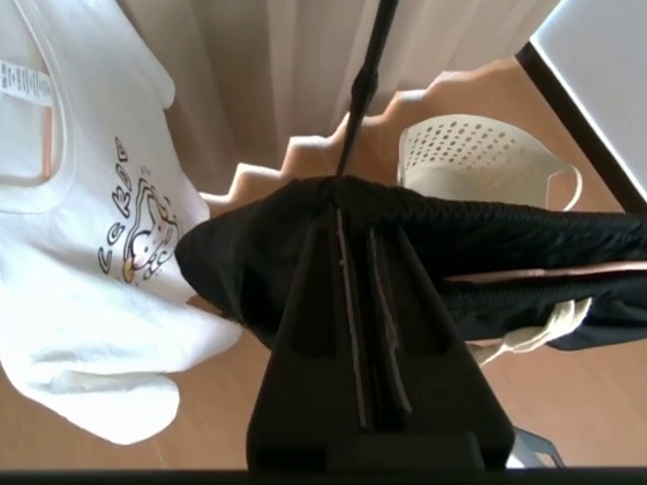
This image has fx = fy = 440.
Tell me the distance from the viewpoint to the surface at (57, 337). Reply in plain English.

The camera is 348 millimetres from the surface at (57, 337).

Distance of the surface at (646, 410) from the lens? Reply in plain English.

About 1361 millimetres from the camera.

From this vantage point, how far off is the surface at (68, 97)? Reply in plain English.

Depth: 408 millimetres.

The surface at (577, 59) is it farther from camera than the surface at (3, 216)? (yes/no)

Yes

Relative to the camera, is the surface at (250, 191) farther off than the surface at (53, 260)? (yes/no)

Yes

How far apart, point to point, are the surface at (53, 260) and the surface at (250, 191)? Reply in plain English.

~1105 millimetres

